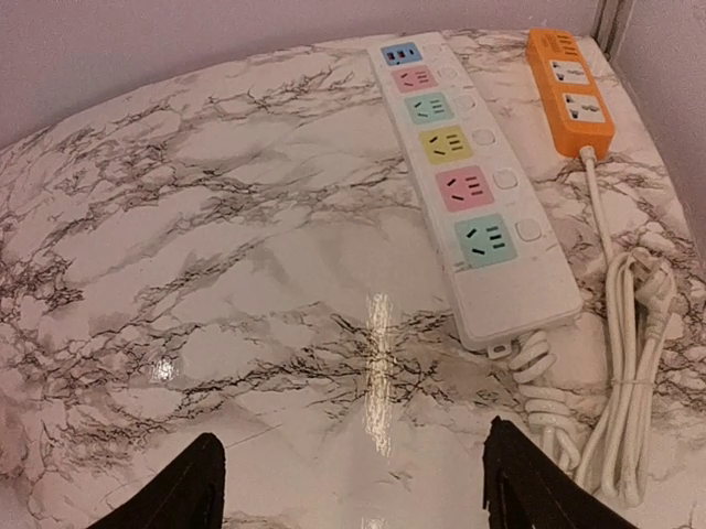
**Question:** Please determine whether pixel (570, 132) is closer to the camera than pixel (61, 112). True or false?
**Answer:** true

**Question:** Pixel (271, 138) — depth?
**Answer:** 346 mm

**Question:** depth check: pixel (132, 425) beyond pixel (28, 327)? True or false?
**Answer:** false

